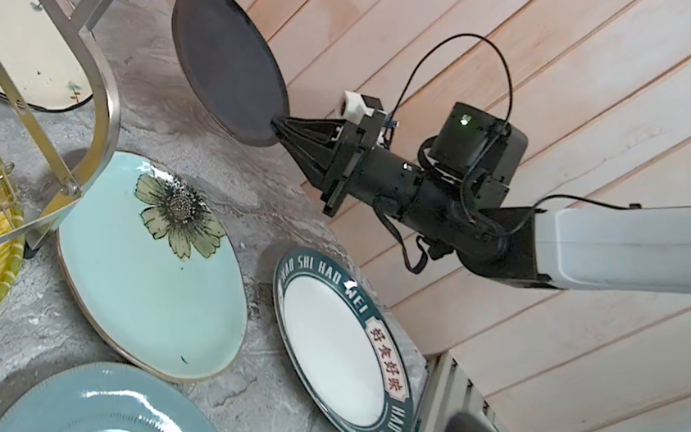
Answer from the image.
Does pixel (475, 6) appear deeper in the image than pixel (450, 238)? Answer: yes
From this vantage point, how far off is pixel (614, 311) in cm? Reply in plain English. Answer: It's roughly 79.8 cm from the lens.
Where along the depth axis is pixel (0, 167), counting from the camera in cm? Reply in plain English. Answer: Around 35.2 cm.
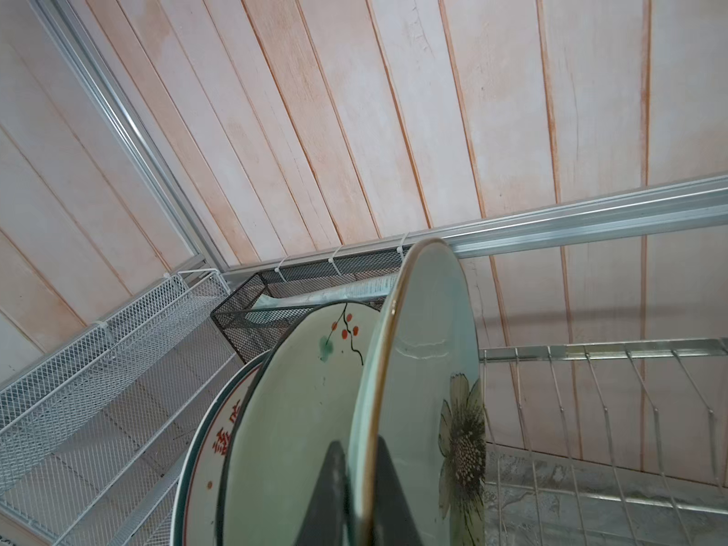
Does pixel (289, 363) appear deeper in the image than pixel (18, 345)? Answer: no
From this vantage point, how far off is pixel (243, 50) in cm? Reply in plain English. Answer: It's roughly 38.7 cm from the lens.
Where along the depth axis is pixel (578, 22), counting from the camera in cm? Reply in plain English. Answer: Around 26.1 cm.
